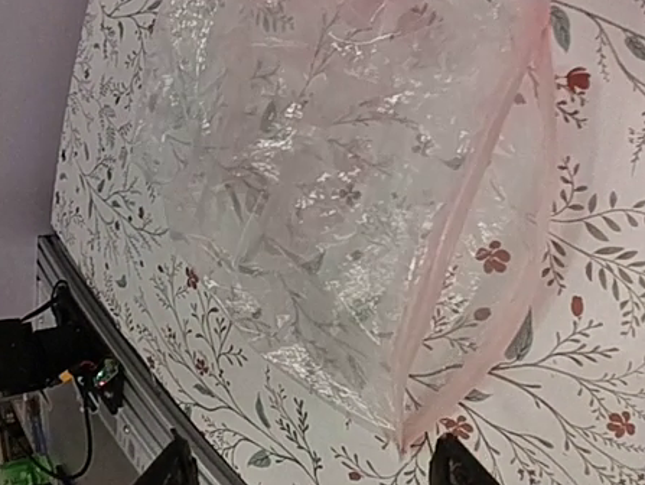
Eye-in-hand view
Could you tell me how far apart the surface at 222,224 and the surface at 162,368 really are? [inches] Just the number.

7.0

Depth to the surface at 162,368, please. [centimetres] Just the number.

44.8

